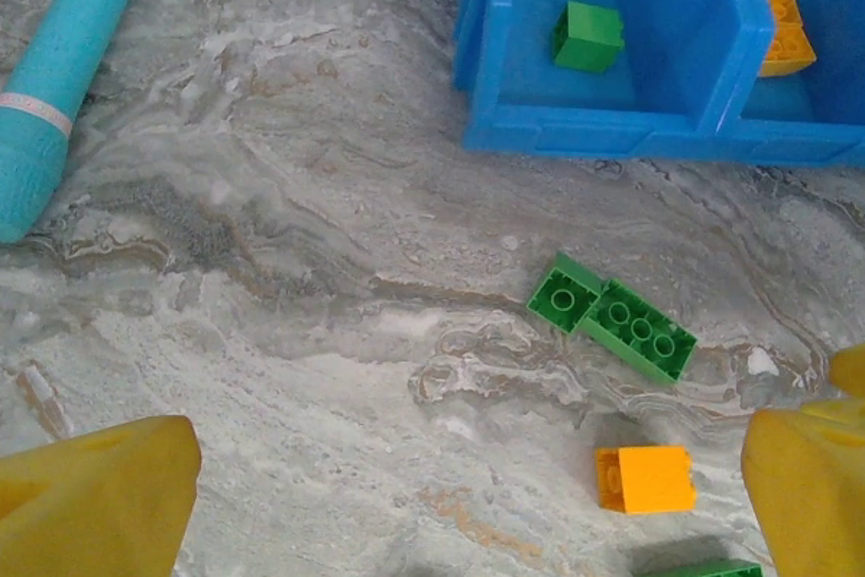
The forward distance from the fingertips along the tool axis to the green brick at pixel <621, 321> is 21.1 centimetres.
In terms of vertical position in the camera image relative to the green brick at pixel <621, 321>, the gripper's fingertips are further down.
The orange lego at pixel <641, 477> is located 23.7 centimetres from the end effector's fingertips.
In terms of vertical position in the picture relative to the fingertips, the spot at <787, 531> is further down.
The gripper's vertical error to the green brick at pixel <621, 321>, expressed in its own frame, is 12.0 centimetres down.
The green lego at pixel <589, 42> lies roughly 34.9 centimetres from the fingertips.
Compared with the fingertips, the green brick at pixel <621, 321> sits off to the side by 9.1 centimetres to the right.
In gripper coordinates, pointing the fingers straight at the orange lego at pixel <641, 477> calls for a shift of 9.1 centimetres to the right and 16.8 centimetres down.
